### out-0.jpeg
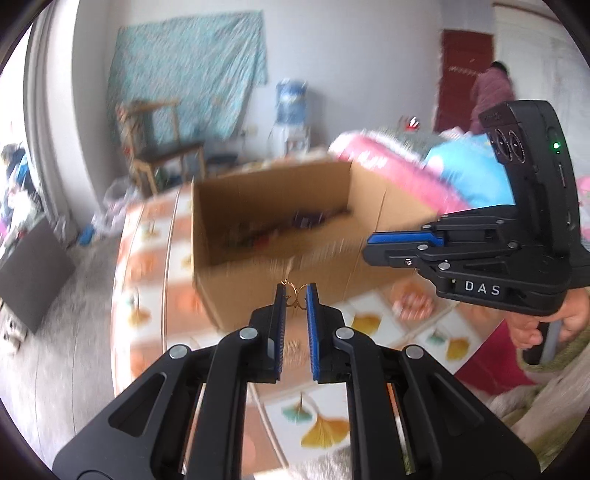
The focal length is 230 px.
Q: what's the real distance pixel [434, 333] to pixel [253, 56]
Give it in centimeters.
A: 204.2 cm
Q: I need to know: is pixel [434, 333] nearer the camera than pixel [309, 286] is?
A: no
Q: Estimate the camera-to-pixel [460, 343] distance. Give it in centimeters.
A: 21.7 cm
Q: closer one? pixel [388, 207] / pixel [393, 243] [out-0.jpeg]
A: pixel [393, 243]
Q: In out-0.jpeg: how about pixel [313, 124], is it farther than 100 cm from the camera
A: yes
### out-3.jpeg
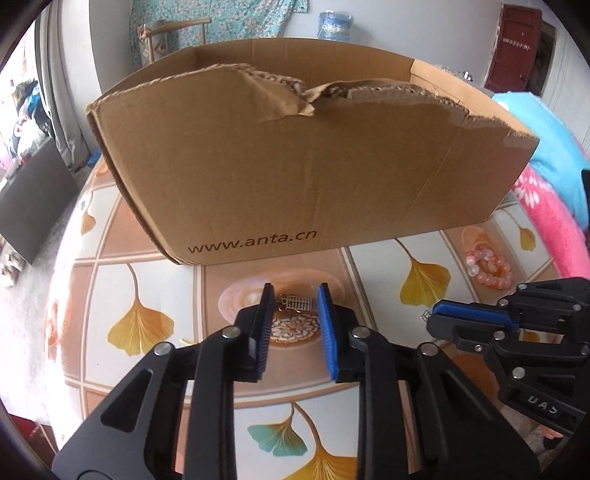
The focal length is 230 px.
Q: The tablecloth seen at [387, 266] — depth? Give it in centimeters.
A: 14.7 cm
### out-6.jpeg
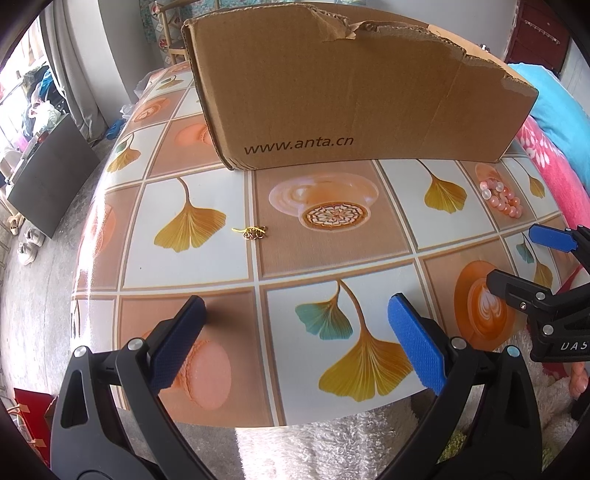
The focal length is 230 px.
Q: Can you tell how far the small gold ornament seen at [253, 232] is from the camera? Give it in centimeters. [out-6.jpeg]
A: 13.6 cm
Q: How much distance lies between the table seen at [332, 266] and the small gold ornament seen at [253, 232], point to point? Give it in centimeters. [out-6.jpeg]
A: 5.2 cm
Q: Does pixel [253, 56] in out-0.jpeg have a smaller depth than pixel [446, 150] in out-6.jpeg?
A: no
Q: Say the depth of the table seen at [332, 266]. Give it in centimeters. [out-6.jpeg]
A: 12.6 cm
